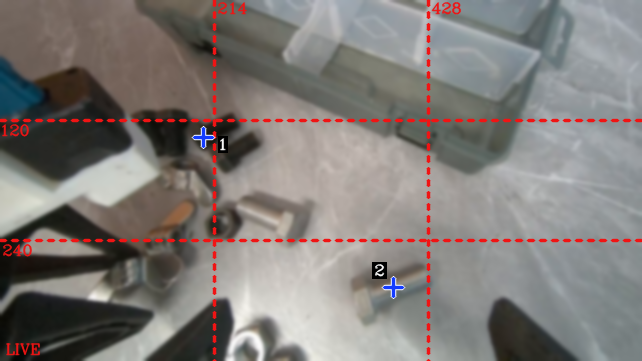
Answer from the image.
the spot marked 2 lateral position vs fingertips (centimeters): right by 2.3
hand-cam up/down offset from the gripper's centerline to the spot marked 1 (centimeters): up by 1.0
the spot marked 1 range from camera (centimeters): 20.5
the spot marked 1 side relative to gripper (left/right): left
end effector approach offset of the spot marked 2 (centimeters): 5.4
